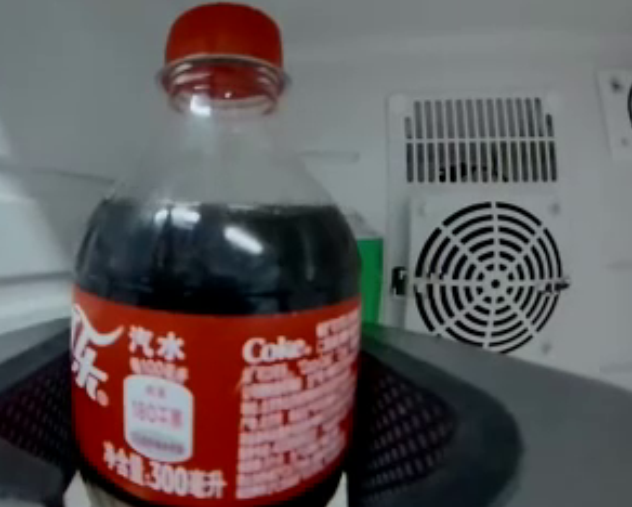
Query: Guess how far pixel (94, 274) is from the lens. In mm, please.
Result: Approx. 65 mm.
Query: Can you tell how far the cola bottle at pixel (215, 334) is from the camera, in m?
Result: Approx. 0.064 m.
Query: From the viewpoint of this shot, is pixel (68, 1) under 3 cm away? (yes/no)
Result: No.
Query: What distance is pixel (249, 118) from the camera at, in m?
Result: Approx. 0.084 m.
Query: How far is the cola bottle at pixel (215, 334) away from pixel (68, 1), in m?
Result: Approx. 0.124 m.
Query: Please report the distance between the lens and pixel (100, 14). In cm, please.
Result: Approx. 8.4 cm.
